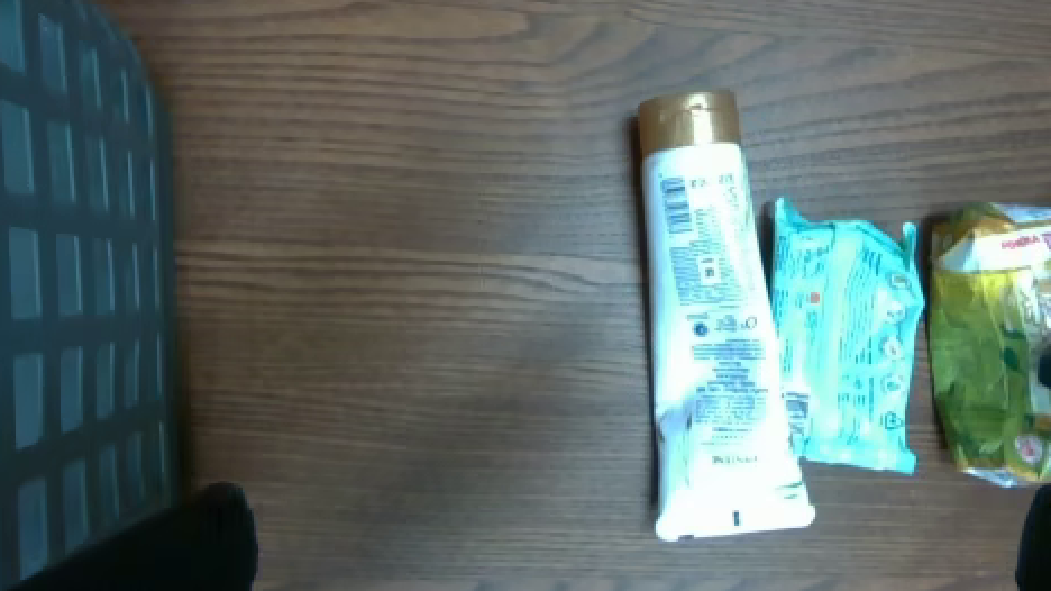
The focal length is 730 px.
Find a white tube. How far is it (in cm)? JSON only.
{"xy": [728, 475], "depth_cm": 34.0}
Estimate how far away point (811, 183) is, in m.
0.384
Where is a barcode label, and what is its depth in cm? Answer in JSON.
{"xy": [674, 187], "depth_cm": 33.2}
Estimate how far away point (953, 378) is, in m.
0.364
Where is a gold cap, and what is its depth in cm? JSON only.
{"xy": [683, 120], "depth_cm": 33.3}
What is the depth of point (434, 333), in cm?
35.8
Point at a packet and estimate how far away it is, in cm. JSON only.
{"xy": [850, 299], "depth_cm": 35.6}
